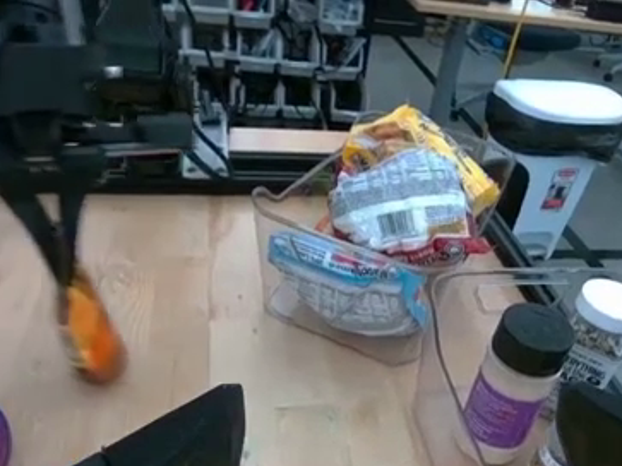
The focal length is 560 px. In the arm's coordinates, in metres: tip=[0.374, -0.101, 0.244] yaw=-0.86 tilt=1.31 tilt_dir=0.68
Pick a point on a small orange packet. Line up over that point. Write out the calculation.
Small orange packet: pixel (89, 346)
Going straight down, the gripper lands: below the picture
Error right in the picture: about -0.164 m
Error up in the picture: about 0.210 m
Picture right, in the arm's axes = (cos(yaw), sin(yaw)) = (cos(-0.86), sin(-0.86)) = (0.652, -0.758)
Picture up, in the arm's axes = (-sin(yaw), cos(yaw)) = (0.758, 0.652)
Move = error right * picture right + error up * picture up = -0.164 * (0.652, -0.758) + 0.210 * (0.758, 0.652) = (0.052, 0.261) m
Goal = tip + move = (0.374, -0.101) + (0.052, 0.261) = (0.426, 0.160) m
Distance to move = sqrt(0.052^2 + 0.261^2) = 0.266 m
Lined up before the move (within 0.02 m)? 0.266 >= 0.02, so no
